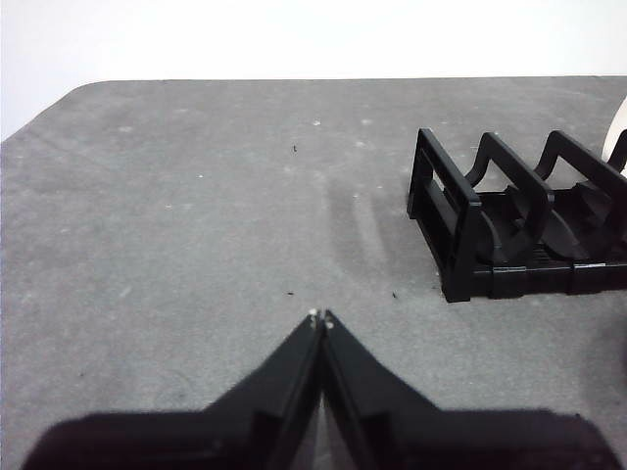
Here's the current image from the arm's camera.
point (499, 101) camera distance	64.3 centimetres.
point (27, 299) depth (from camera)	30.2 centimetres.
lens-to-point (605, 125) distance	56.8 centimetres.
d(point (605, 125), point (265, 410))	63.9 centimetres.
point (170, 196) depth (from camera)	41.7 centimetres.
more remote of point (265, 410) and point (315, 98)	Point (315, 98).
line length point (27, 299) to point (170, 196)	15.2 centimetres.
